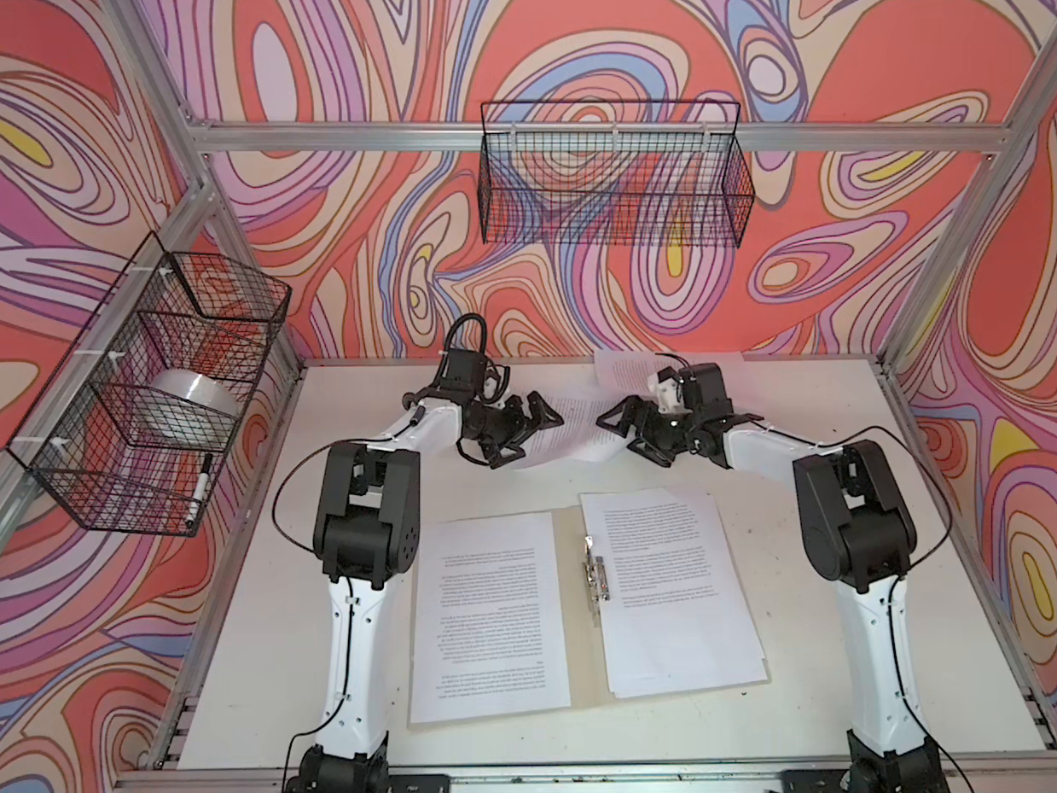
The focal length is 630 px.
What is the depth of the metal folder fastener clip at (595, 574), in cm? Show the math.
Real size ≈ 11.4 cm
Edge pixels: (590, 534), (600, 614)
Apparent size = √((600 − 590)² + (614 − 534)²) = 81 px
Depth = focal length × real size ÷ apparent size = 630 × 11.4 ÷ 81 = 88.7 cm
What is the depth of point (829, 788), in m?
0.76
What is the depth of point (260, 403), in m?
1.16
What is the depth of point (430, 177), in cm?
98.9
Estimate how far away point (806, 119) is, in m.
0.93
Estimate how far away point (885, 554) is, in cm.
62.1
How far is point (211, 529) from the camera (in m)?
0.99
